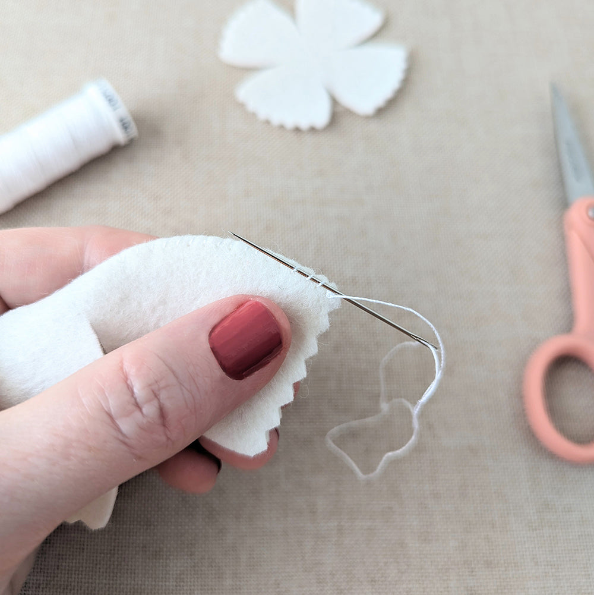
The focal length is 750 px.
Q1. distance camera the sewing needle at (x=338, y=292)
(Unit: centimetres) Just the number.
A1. 13.2

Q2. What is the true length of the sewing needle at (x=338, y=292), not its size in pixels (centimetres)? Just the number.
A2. 4.1

